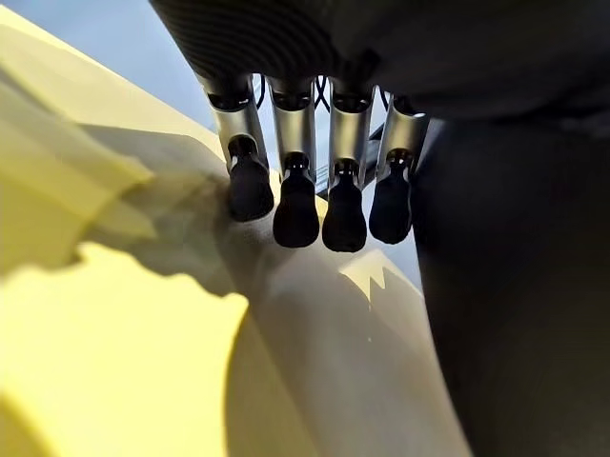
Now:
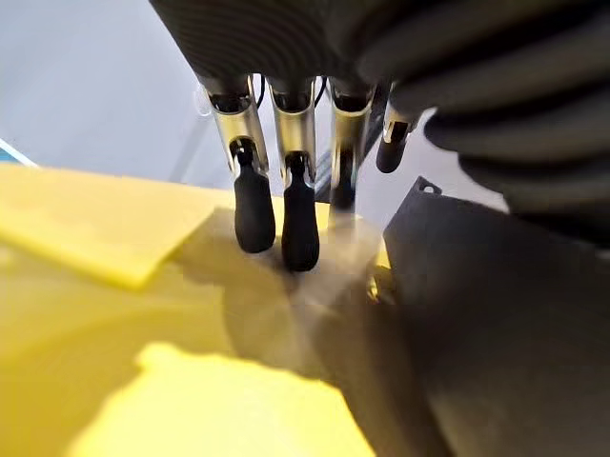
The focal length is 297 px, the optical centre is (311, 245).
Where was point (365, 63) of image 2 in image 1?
on the gripper
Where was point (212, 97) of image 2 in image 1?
on the gripper
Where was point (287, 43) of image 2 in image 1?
on the gripper
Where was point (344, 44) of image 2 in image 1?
on the gripper
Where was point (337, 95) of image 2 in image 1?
on the gripper
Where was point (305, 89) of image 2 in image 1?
on the gripper
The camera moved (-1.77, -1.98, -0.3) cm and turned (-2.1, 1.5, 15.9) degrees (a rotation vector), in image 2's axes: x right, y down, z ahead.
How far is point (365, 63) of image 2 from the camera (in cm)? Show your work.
Match in image 1: it moves with the camera, so can't triangulate
Depth ≈ 6.3 cm
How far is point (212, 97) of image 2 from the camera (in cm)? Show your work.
Match in image 1: it moves with the camera, so can't triangulate
Depth ≈ 9.7 cm
